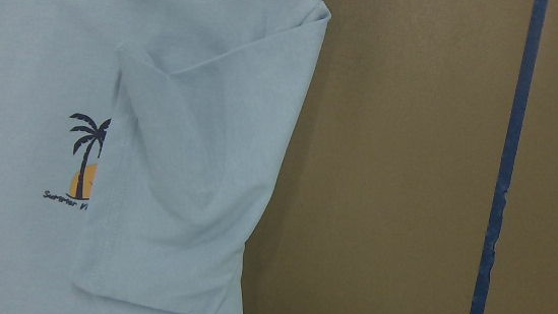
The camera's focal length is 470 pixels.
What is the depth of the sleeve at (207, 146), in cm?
33.0
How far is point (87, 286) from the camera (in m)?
0.323
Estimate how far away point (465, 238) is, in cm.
34.2
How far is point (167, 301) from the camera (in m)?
0.323
